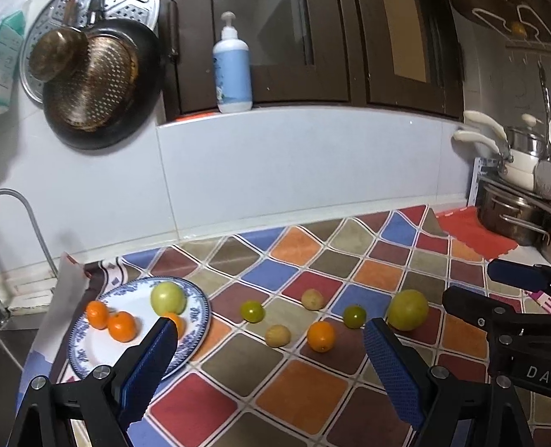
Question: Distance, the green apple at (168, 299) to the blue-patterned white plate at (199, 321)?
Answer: 5.1 cm

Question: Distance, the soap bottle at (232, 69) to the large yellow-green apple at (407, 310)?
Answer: 41.6 cm

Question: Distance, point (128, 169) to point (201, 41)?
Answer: 26.8 cm

